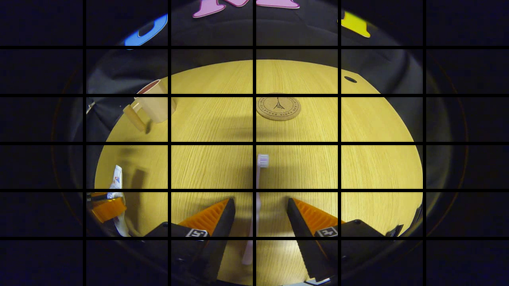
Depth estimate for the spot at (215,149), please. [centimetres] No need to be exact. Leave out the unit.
20
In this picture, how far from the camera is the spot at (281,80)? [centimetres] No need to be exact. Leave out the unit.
31
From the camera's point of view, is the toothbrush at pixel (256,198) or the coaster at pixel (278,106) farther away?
coaster
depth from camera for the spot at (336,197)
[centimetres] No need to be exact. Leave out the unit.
14
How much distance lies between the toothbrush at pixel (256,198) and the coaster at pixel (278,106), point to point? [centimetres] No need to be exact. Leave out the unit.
20
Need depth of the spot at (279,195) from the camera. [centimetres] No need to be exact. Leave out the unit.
16
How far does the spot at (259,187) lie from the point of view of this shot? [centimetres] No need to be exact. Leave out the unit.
17
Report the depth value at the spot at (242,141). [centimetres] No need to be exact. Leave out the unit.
21
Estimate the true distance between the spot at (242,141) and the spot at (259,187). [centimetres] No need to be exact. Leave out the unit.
9
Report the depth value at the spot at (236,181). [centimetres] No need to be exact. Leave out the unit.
17
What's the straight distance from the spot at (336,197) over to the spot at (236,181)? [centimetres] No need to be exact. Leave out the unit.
15
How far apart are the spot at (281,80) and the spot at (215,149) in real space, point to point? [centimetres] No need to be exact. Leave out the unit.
28
